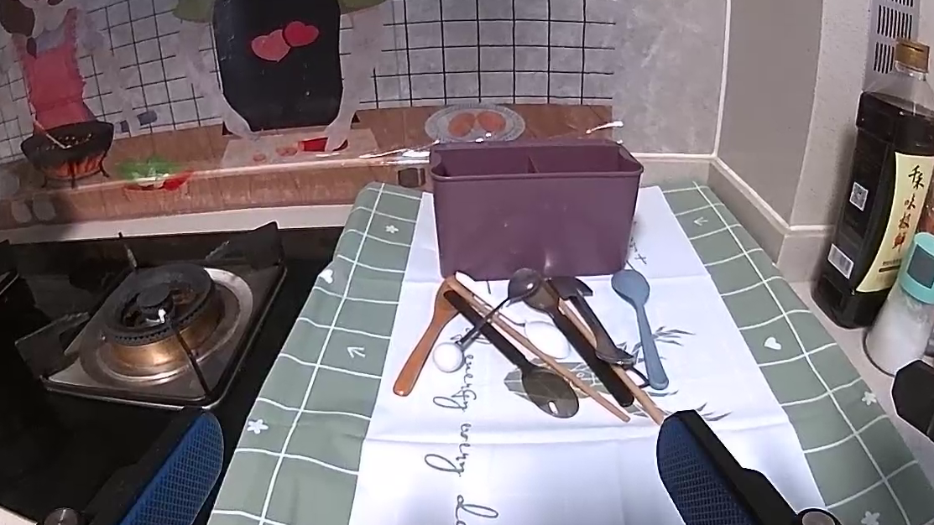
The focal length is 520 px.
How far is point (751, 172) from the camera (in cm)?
50.5
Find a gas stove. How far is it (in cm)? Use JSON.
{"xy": [37, 378], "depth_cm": 35.5}
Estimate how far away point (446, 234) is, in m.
0.463
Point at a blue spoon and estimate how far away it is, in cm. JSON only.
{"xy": [628, 283], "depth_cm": 45.6}
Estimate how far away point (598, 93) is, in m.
0.574
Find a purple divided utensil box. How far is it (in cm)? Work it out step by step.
Pixel: (554, 204)
Endpoints: (434, 212), (634, 205)
Span in the image = √((634 - 434)² + (212 - 205)²) = 200 px
Actual span ≈ 18.0 cm
Depth = focal length · actual span / span in the image = 520 · 18.0 / 200 = 46.8 cm
